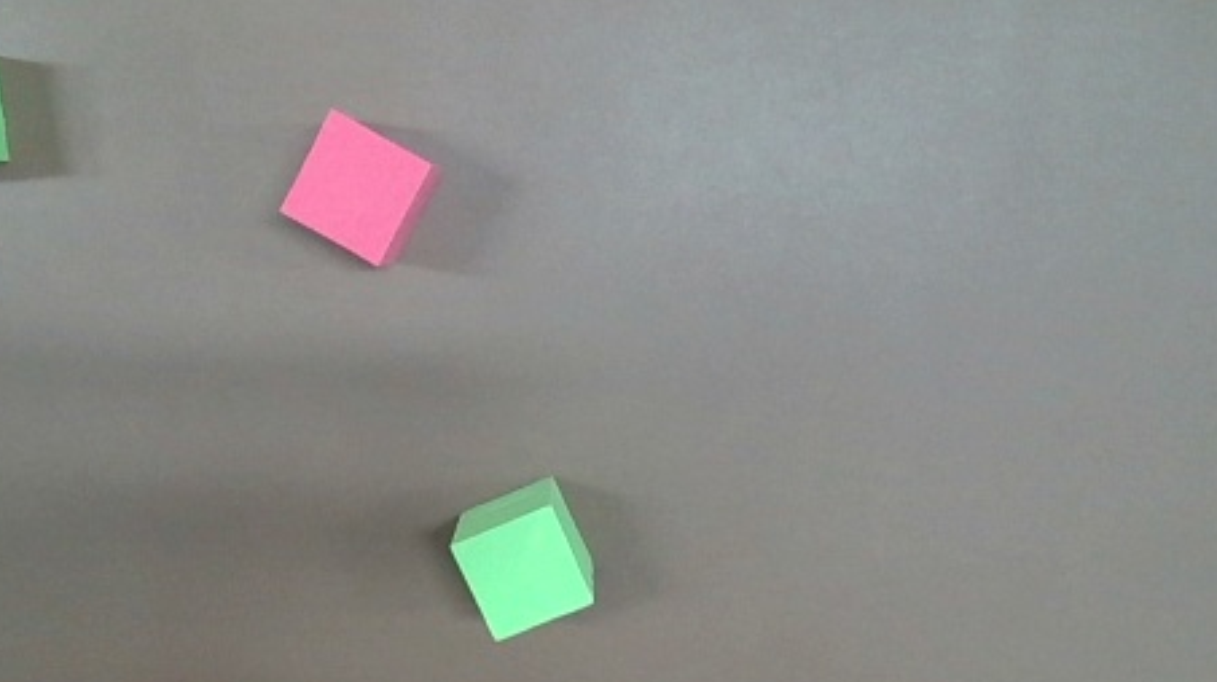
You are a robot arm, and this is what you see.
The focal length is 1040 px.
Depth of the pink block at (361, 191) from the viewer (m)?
About 0.539 m.

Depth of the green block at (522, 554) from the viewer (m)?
About 0.549 m.

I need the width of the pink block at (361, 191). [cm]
That'd be about 6.3 cm.

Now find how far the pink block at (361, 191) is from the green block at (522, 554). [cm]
20.7 cm

